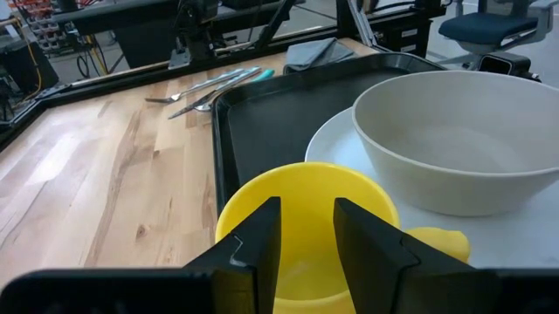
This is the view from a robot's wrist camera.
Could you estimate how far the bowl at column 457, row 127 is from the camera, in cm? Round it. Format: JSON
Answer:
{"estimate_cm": 30}
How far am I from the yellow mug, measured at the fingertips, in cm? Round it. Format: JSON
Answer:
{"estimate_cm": 8}
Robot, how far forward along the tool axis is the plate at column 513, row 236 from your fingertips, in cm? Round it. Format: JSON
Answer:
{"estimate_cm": 8}
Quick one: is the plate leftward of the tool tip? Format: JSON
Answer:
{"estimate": false}
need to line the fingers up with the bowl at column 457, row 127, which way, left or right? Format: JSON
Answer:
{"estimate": "right"}
